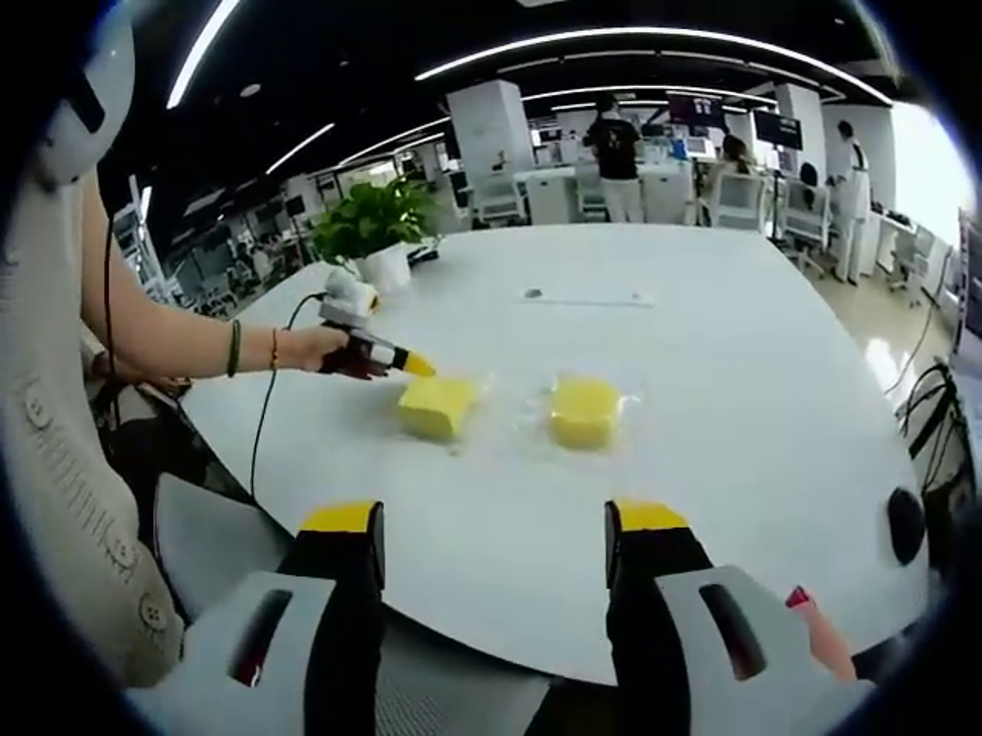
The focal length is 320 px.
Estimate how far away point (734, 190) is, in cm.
163.0
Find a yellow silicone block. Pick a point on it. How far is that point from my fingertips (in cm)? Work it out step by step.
Where the fingertips would meet: at (520, 495), depth ≈ 12.8 cm
Yellow silicone block: at (585, 402), depth ≈ 34.9 cm
Forward = object depth − fingertip depth = 34.9 − 12.8 = 22.1 cm
Right of the fingertips ≈ 9.1 cm
Down from the fingertips ≈ -1.2 cm
Straight-line distance = √(forward² + right² + down²) = √(22.1² + 9.1² + (-1.2)²) = 23.9 cm
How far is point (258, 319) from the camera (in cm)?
112.5
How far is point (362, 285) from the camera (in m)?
0.420
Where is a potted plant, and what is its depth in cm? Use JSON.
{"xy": [370, 226], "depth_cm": 70.7}
